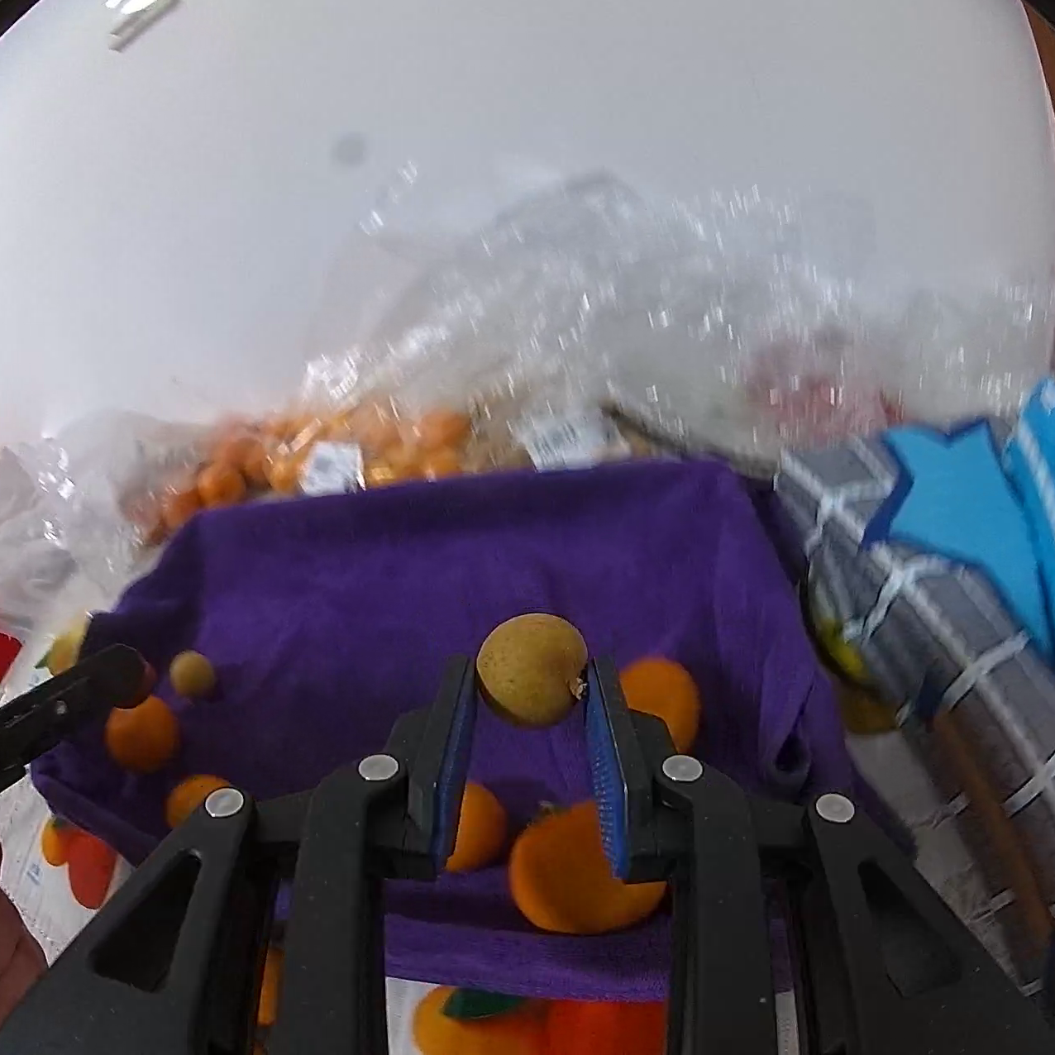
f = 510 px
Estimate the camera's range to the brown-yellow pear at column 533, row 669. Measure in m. Approximately 0.111 m.
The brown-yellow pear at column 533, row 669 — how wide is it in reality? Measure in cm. Approximately 2.5 cm.
